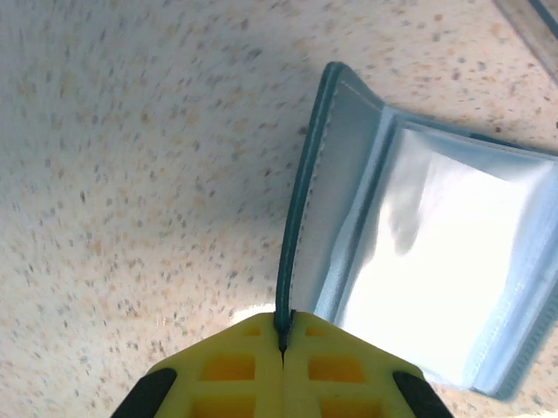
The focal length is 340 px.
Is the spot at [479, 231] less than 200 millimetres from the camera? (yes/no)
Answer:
Yes.
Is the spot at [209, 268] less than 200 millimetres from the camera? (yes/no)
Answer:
Yes.
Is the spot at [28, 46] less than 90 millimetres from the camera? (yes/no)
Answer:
No.
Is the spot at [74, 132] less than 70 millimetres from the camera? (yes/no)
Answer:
No.
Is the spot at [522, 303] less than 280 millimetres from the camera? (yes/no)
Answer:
Yes.
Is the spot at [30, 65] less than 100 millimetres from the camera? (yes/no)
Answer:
No.
